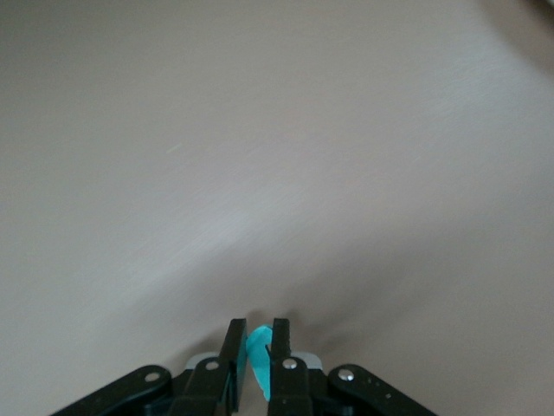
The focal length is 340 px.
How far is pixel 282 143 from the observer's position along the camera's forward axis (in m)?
0.195

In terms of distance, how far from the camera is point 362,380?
106mm

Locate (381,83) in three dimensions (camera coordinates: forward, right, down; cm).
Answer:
(20.4, 6.2, -7.8)

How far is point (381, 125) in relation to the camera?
201 millimetres

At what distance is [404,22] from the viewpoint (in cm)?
21.2

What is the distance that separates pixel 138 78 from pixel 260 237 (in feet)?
0.386

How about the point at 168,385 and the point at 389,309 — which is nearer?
the point at 168,385

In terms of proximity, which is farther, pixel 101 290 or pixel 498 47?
pixel 498 47

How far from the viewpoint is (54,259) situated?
17.8cm

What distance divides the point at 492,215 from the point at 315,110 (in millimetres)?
122

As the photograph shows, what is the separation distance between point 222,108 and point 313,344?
0.142m

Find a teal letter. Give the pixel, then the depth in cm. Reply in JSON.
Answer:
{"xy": [258, 355], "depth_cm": 15.2}

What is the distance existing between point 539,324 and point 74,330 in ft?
0.838

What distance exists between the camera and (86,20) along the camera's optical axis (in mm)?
198

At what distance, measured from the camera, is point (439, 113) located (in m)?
0.204

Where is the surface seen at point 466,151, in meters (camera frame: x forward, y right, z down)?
(0.202, 0.113, -0.037)

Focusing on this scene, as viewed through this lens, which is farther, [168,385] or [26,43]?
[26,43]

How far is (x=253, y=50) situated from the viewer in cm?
20.2
